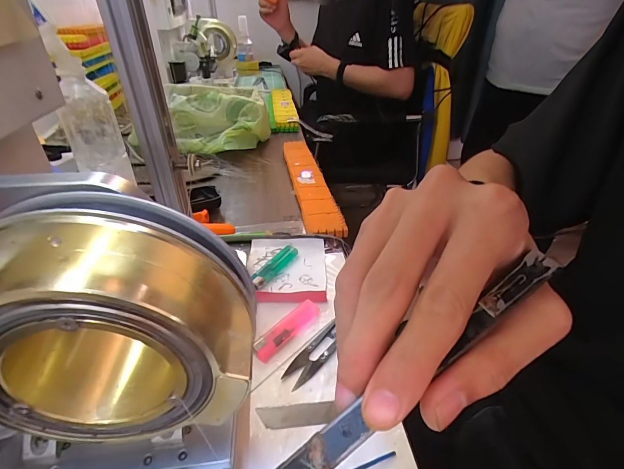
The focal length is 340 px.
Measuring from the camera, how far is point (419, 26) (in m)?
1.077

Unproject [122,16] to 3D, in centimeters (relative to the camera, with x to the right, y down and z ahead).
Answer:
(-12.7, -14.6, 23.0)

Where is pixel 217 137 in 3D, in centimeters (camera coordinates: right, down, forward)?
(-18.9, -19.6, 68.9)

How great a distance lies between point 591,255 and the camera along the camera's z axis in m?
0.282

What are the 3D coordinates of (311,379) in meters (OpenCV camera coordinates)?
(-0.001, 0.125, 0.295)

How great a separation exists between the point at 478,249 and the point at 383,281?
0.114 feet

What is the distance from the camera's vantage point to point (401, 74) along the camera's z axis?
0.959 metres

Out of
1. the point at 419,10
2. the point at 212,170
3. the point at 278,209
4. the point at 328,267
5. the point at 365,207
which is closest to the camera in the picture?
the point at 328,267

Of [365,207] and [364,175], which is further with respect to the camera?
[365,207]

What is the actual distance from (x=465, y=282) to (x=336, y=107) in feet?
3.578

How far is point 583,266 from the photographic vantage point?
0.285 m

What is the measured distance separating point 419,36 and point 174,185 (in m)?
1.082

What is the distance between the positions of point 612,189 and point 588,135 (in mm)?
48

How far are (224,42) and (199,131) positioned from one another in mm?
538

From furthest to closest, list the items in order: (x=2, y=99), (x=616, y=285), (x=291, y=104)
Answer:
1. (x=291, y=104)
2. (x=616, y=285)
3. (x=2, y=99)

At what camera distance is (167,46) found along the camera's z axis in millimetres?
1037

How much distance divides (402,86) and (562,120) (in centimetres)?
78.5

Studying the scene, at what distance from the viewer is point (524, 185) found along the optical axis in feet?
1.014

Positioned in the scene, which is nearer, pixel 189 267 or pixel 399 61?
pixel 189 267

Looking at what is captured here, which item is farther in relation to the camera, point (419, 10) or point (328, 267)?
point (419, 10)

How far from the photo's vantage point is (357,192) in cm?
175.3

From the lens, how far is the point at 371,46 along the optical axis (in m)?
0.932

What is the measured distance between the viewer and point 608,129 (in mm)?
261
